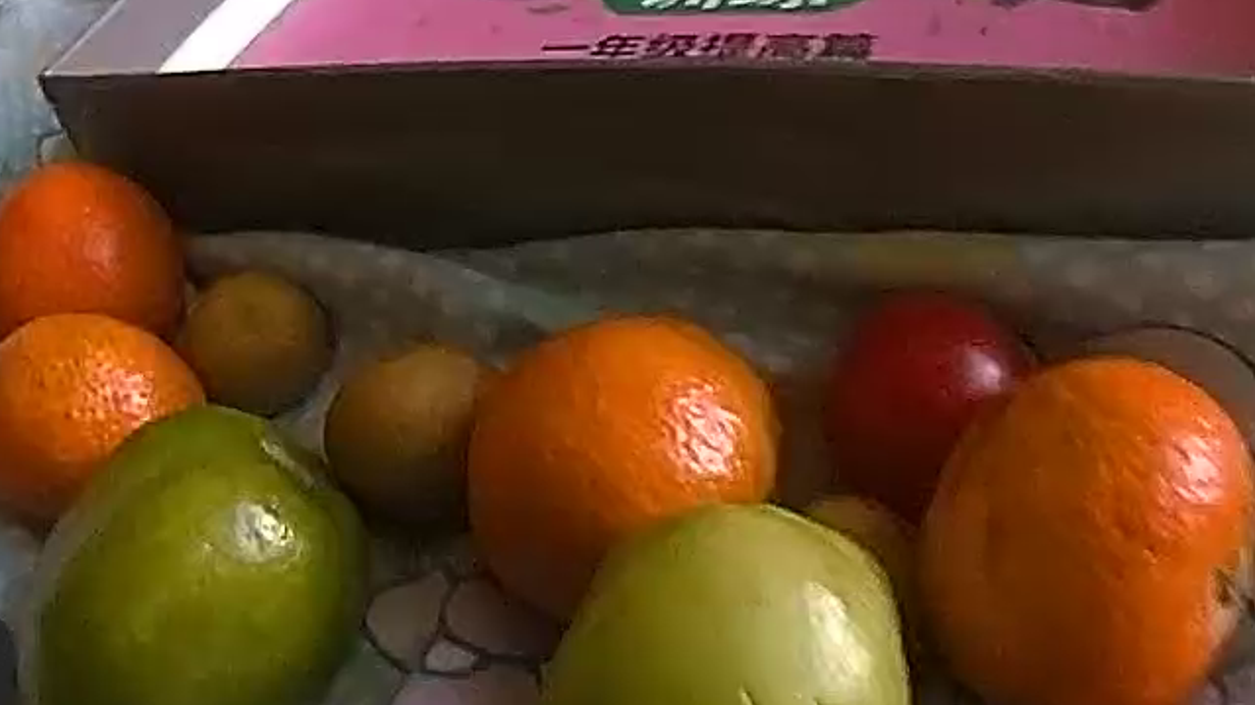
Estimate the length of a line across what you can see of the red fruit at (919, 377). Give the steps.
Physical size ≈ 2.9 cm
Endpoints: (836, 490), (975, 302)
Size in the image = √((975 - 836)² + (490 - 302)²) = 234 px
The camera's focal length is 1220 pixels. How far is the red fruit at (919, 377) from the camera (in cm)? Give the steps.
Distance = focal length · physical size / size in the image = 1220 · 2.9 / 234 = 15.1 cm
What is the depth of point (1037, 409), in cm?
12.6
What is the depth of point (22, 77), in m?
0.252
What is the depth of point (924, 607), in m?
0.136
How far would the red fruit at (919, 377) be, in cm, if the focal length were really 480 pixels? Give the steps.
Distance = focal length · physical size / size in the image = 480 · 2.9 / 234 = 5.9 cm
